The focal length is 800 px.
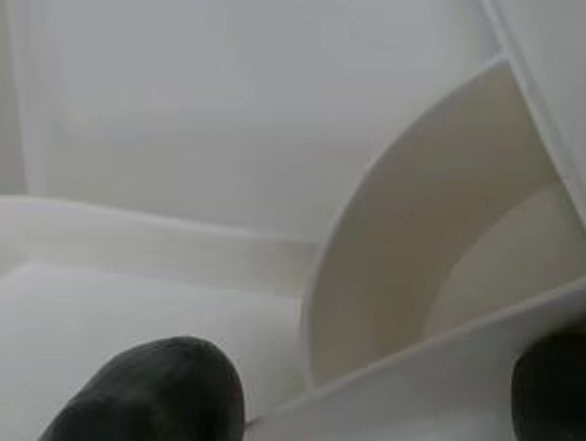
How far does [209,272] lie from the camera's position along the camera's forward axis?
137 millimetres

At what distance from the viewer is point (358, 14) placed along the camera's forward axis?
14.5 centimetres

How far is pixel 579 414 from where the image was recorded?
0.082m

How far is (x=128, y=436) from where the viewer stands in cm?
7.2

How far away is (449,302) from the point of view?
11.2 centimetres

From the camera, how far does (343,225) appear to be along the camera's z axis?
0.357 ft

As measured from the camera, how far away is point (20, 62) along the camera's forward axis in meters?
0.206

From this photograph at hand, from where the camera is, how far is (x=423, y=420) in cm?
11.0

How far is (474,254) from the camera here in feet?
0.373

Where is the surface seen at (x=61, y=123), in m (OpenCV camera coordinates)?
(-0.052, -0.022, 0.185)

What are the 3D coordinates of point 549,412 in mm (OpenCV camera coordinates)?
(29, 22, 87)
